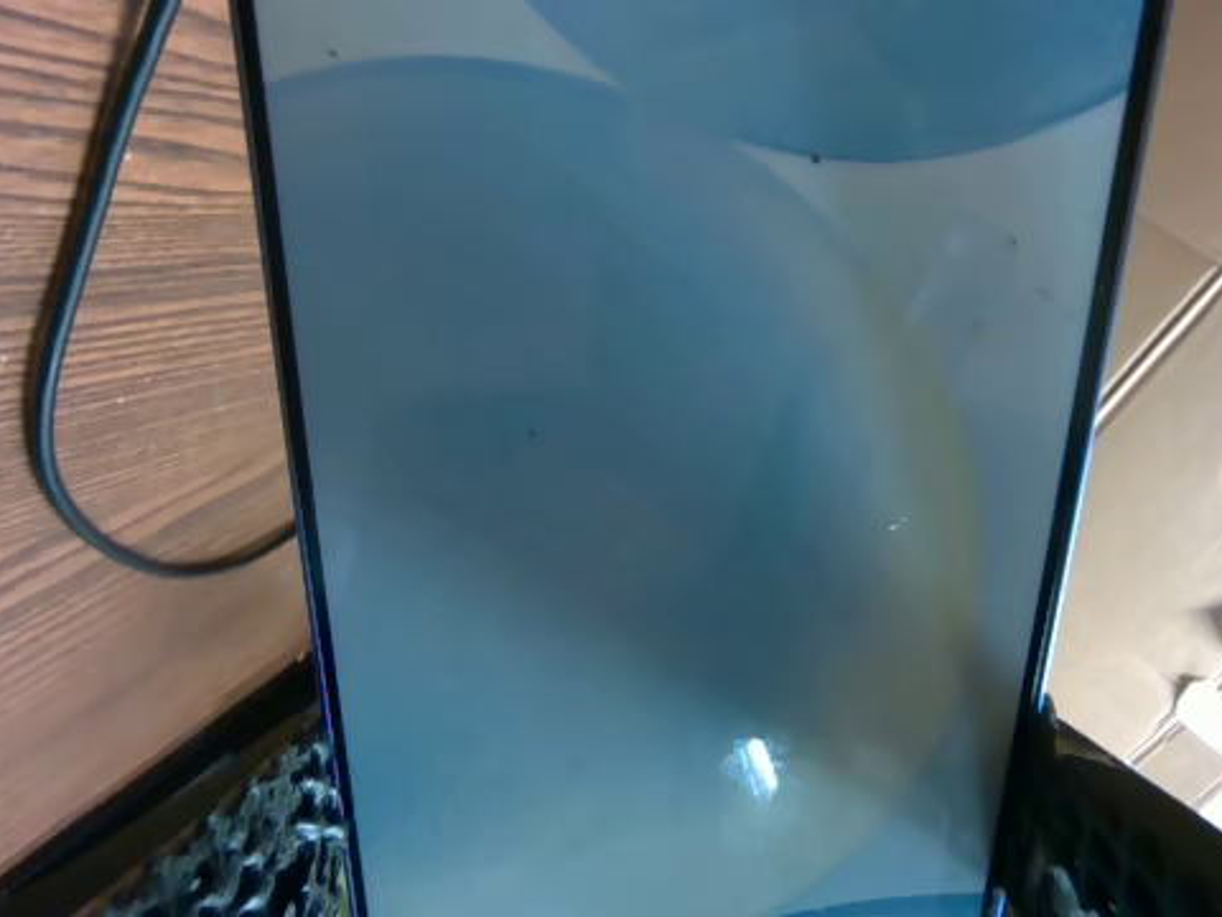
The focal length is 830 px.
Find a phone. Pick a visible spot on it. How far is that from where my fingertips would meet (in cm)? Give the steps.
Where the fingertips would meet: pixel (681, 753), depth ≈ 9.5 cm
Phone: pixel (696, 240), depth ≈ 6.7 cm
Ahead = object depth - fingertip depth = 6.7 - 9.5 = -2.8 cm
Right of the fingertips ≈ 0.1 cm
Down from the fingertips ≈ -5.1 cm
Straight-line distance = √(ahead² + right² + down²) = √((-2.8)² + 0.1² + (-5.1)²) = 5.8 cm
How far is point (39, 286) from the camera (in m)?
0.185
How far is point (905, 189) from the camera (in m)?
0.065
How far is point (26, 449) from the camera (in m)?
0.211
